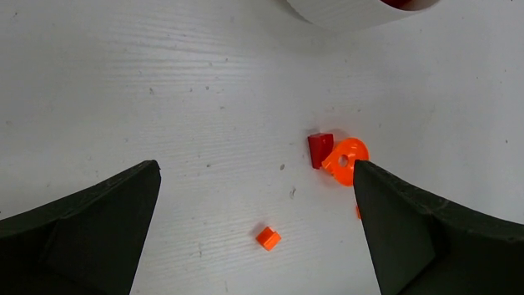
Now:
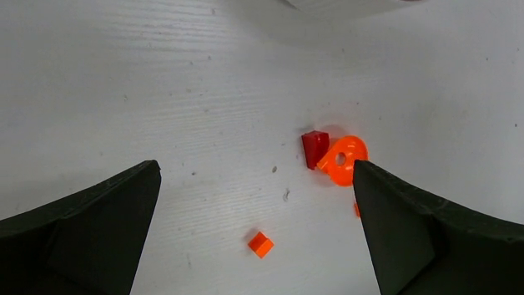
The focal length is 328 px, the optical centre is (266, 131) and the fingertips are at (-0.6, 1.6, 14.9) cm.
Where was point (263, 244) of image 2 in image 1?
[271, 237]
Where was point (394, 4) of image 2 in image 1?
[396, 14]
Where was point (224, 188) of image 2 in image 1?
[235, 183]
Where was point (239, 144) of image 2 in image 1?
[251, 141]
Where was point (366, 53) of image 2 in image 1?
[367, 65]
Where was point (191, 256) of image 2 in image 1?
[202, 246]
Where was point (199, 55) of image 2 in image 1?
[217, 57]
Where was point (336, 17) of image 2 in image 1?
[342, 27]
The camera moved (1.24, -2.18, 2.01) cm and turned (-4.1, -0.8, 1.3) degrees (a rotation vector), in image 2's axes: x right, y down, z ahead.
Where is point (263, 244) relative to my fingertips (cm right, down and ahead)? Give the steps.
Match in image 1: (271, 237)
Lens distortion: small
Corrected for the turn = (271, 237) rotated by (4.1, 0.8, -1.3) degrees = (278, 211)
Disparity in y = 211 - 244 = -33 px
Pixels from centre = 211 - 131 = 80 px
Depth = (focal length · move down - pixels from centre · move ahead) / disparity = (328 · (-2.18) - 80 · 2.01) / (-33) = (-715.04 - 160.8) / (-33) = -875.84 / (-33) = 26.5 cm
Right of the camera = (x - centre x) · depth / focal length = (263 - 266) · 26.5 / 328 = -0.2 cm
Down from the camera = (y - centre y) · depth / focal length = (244 - 131) · 26.5 / 328 = 9.1 cm
Offset = (right, down, depth) - fingertips = (-0.2, 9.1, 26.5) - (-0.6, 1.6, 14.9) = (0.4, 7.5, 11.6) cm
If I closed now, would that point be between the fingertips? no
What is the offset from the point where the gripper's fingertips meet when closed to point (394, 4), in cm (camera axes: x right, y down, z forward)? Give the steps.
Match in image 1: (396, 14)
Lens distortion: small
Corrected for the turn = (396, 14) rotated by (4.1, 0.8, -1.3) degrees = (402, -17)
Disparity in y = -17 - 4 = -21 px
Pixels from centre = -17 - 131 = -148 px
Depth = (focal length · move down - pixels from centre · move ahead) / disparity = (328 · (-2.18) - (-148) · 2.01) / (-21) = (-715.04 - (-297.48)) / (-21) = -417.56 / (-21) = 19.9 cm
Right of the camera = (x - centre x) · depth / focal length = (394 - 266) · 19.9 / 328 = 7.8 cm
Down from the camera = (y - centre y) · depth / focal length = (4 - 131) · 19.9 / 328 = -7.7 cm
Offset = (right, down, depth) - fingertips = (7.8, -7.7, 19.9) - (-0.6, 1.6, 14.9) = (8.4, -9.3, 5.0) cm
If I closed now, would that point be between the fingertips? no
